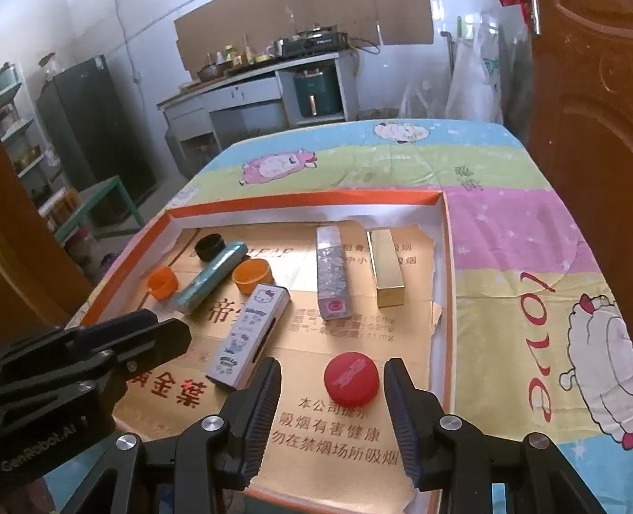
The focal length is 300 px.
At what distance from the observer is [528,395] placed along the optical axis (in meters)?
0.123

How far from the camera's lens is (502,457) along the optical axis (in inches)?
2.19

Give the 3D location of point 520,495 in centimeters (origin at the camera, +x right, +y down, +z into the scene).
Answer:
(5.2, 5.9, 4.5)

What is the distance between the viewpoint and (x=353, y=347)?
0.571 feet

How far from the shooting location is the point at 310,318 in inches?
7.74

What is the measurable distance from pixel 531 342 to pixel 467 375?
0.167ft

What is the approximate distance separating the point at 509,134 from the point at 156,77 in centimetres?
268.0

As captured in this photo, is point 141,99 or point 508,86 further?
point 141,99

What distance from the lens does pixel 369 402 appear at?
5.79 inches

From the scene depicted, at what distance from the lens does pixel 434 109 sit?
113.8 cm

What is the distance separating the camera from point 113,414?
16.9 cm

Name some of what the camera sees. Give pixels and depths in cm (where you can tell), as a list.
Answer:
- shallow orange-rimmed tray [447, 295]
- Hello Kitty box [250, 338]: 18.1 cm
- patterned clear box [333, 273]
- cartoon sheep cloth [535, 256]: 19.7 cm
- gold box [388, 270]: 19.2 cm
- red cap [352, 377]: 14.7 cm

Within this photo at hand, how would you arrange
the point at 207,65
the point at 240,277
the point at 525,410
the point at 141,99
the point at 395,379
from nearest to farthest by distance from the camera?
the point at 395,379 → the point at 525,410 → the point at 240,277 → the point at 207,65 → the point at 141,99

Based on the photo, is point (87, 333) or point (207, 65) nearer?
point (87, 333)

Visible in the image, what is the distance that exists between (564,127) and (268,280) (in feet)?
2.593

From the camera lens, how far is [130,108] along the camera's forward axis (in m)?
2.138

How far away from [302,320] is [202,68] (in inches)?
91.47

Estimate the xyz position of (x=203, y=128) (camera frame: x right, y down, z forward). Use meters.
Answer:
(-0.719, -0.827, 1.706)
